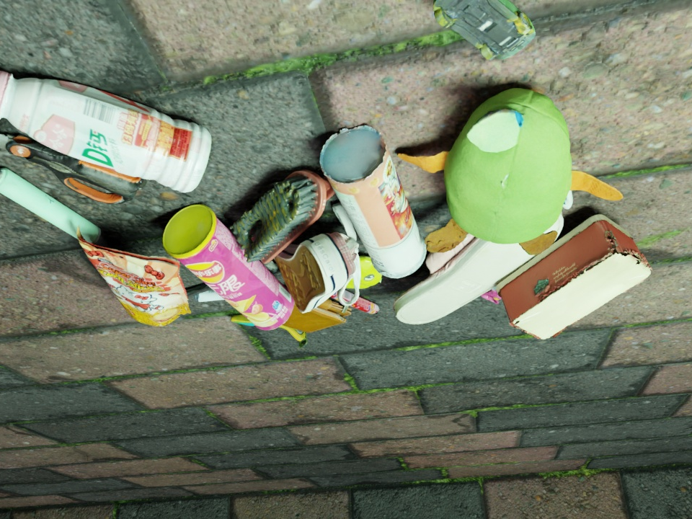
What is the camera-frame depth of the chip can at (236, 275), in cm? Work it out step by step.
Edges: (171, 217), (290, 315)
Real span across the view ≈ 19.6 cm
Span in pixels = √((290 − 171)² + (315 − 217)²) = 154 px
Focal length ≈ 660 px
Distance from the camera = focal length × real span / span in pixels = 660 × 19.6 / 154 = 84.0 cm
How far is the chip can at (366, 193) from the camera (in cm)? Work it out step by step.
Edges: (340, 129), (406, 277)
Real span across the view ≈ 17.9 cm
Span in pixels = √((406 − 340)² + (277 − 129)²) = 162 px
Distance from the camera = focal length × real span / span in pixels = 660 × 17.9 / 162 = 72.9 cm
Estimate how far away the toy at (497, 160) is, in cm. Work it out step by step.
Edges: (427, 244), (571, 155)
Real span across the view ≈ 17.4 cm
Span in pixels = √((571 − 427)² + (244 − 155)²) = 169 px
Distance from the camera = focal length × real span / span in pixels = 660 × 17.4 / 169 = 68.0 cm
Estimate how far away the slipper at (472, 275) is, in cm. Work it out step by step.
Edges: (408, 324), (515, 243)
Real span across the view ≈ 17.6 cm
Span in pixels = √((515 − 408)² + (324 − 243)²) = 134 px
Distance from the camera = focal length × real span / span in pixels = 660 × 17.6 / 134 = 86.7 cm
